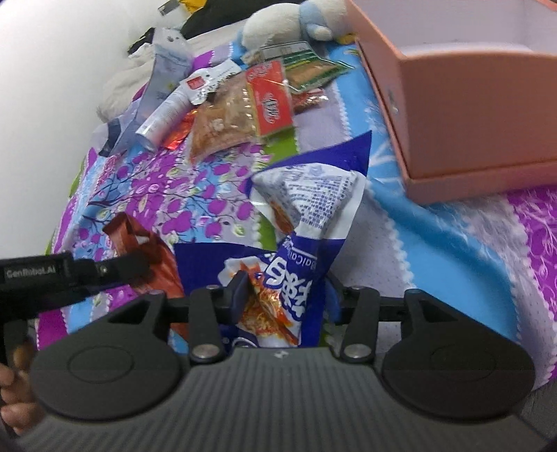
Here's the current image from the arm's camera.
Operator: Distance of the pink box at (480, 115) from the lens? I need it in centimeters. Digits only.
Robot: 10.4
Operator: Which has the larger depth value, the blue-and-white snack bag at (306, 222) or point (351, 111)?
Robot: point (351, 111)
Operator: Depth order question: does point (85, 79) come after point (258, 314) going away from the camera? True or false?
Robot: true
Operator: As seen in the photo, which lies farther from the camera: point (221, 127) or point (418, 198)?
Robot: point (221, 127)
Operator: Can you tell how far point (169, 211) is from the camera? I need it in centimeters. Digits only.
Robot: 28.4
